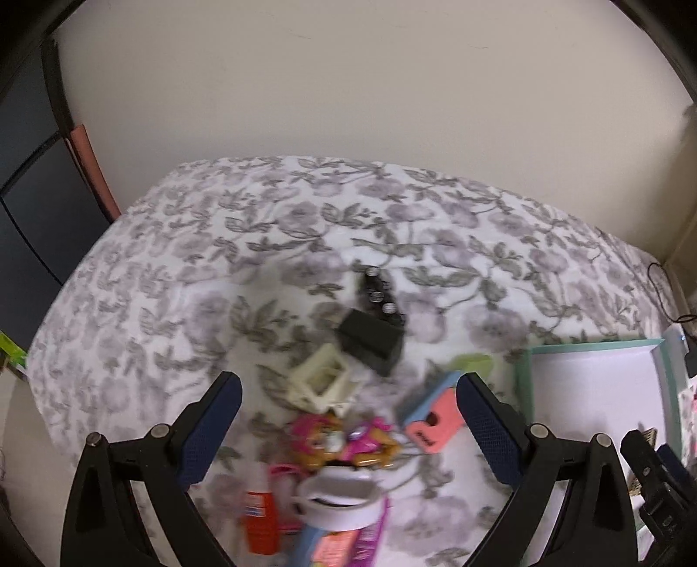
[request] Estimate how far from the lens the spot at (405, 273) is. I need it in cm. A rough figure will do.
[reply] 28 cm
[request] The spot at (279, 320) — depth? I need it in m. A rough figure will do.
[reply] 0.26 m
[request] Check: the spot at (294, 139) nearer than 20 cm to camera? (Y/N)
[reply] N
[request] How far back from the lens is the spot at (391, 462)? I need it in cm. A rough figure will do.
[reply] 18 cm
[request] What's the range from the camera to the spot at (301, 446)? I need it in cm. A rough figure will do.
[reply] 17 cm
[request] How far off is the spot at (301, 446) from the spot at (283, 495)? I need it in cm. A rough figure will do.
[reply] 5 cm
